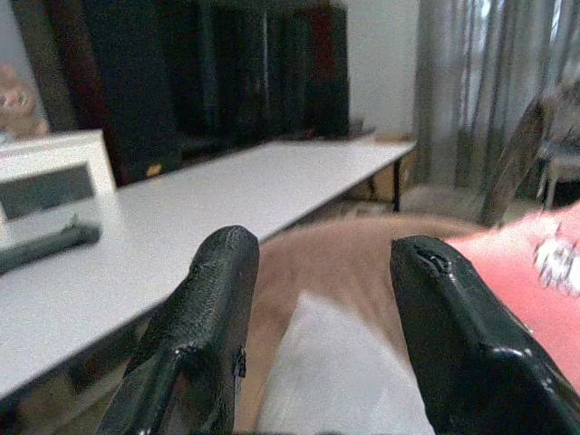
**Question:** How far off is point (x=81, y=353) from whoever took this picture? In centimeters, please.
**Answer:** Point (x=81, y=353) sits 41.7 cm from the camera.

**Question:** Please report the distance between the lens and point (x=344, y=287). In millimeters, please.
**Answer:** The z-distance from the camera to point (x=344, y=287) is 575 mm.

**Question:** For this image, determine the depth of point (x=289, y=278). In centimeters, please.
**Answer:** The estimated depth of point (x=289, y=278) from the camera is 53.9 cm.

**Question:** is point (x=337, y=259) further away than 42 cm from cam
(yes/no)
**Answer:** yes

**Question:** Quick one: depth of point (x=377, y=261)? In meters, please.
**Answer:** In this image, the depth of point (x=377, y=261) is roughly 0.642 m.

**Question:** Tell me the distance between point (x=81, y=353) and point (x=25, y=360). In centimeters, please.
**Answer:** Measured in 3D, the distance from point (x=81, y=353) to point (x=25, y=360) is 5.6 cm.

